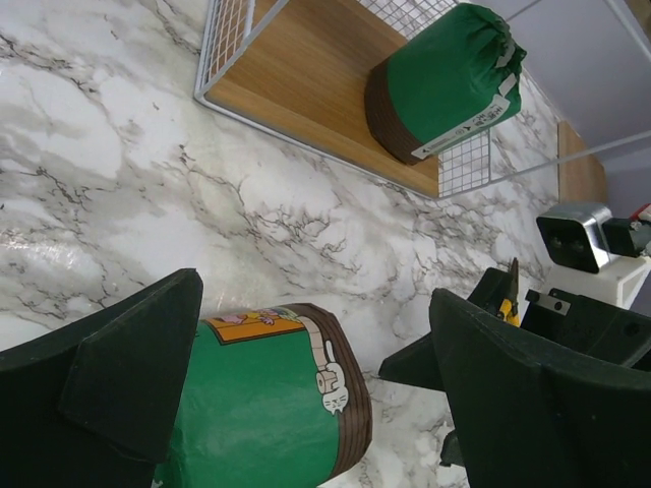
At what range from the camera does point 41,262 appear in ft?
0.768

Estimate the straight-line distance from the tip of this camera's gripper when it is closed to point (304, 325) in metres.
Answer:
0.099

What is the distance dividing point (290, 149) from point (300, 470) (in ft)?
0.850

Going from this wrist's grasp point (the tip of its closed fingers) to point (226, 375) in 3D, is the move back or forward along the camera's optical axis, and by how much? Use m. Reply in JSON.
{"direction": "forward", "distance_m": 0.044}

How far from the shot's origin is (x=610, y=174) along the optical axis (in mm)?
912

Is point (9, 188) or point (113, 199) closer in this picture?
point (9, 188)

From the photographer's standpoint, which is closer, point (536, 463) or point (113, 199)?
point (536, 463)

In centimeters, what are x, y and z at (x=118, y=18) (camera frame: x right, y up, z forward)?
(-15.0, 16.5, 28.2)

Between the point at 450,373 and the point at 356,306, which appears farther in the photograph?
the point at 356,306

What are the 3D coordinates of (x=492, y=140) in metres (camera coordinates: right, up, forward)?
(0.254, 0.167, 0.612)

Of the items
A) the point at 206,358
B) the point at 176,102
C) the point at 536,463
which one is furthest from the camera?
the point at 176,102

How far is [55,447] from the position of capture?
0.071 metres

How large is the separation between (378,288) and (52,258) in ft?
0.917

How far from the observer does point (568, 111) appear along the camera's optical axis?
81.6 cm

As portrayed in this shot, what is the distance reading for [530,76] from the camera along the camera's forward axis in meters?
0.750

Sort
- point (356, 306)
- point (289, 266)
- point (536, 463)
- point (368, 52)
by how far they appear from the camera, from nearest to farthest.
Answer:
point (536, 463)
point (289, 266)
point (356, 306)
point (368, 52)

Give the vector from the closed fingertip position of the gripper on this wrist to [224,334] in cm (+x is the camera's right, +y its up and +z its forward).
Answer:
(-4.9, -2.7, 6.3)

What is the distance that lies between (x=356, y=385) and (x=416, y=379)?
0.214ft

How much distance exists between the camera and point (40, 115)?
24.4 centimetres

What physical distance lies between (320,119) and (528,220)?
44.3 centimetres

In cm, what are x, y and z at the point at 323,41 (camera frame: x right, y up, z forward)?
(-0.4, 20.5, 39.1)

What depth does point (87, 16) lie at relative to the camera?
0.884 feet

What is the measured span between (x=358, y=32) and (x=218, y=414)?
0.402 metres

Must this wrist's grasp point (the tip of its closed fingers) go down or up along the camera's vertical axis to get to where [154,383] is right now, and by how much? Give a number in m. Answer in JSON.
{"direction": "down", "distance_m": 0.019}

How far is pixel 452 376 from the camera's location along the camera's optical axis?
122mm

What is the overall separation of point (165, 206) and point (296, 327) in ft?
0.435

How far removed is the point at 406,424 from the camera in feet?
1.333
